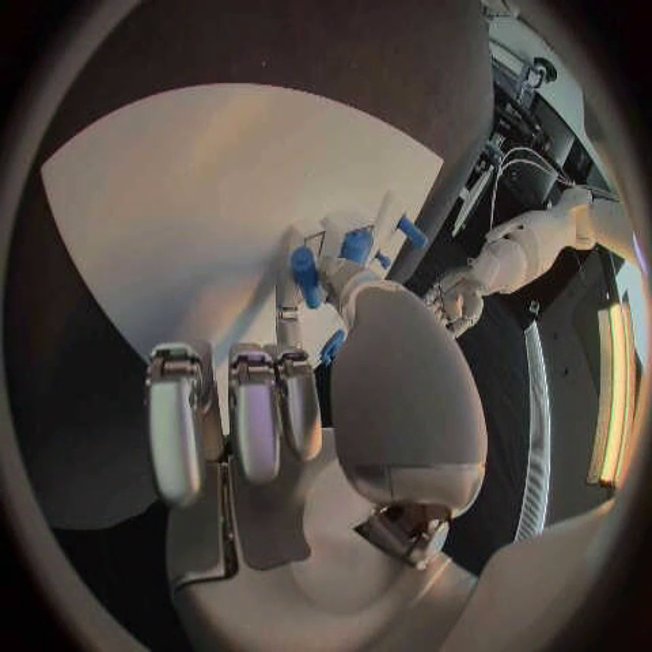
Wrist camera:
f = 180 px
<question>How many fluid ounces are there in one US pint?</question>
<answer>16 US fluid ounces</answer>
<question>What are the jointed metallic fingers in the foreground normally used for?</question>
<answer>Grasping and manipulating objects</answer>
<question>Find the depth of pixel <410, 231>. Answer in a sentence.</question>
<answer>Seen from the camera, pixel <410, 231> lies at a depth of 8.4 in.</answer>
<question>What's the distance to the point at <205, 190> from the camera position? Answer in a sentence.</question>
<answer>From the lens, the point at <205, 190> is about 2.6 in away.</answer>
<question>What's the 3D distance pixel <185, 245> to the point at <205, 190>? Answer in a sentence.</question>
<answer>The Euclidean distance from pixel <185, 245> to the point at <205, 190> measures 1.0 in.</answer>
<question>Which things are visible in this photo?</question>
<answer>A robotic hand, a second robotic arm, a pale fan-shaped surface, several blue objects, white cables and a bright light strip are visible.</answer>
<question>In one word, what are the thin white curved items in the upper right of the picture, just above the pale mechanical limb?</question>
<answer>Cables</answer>
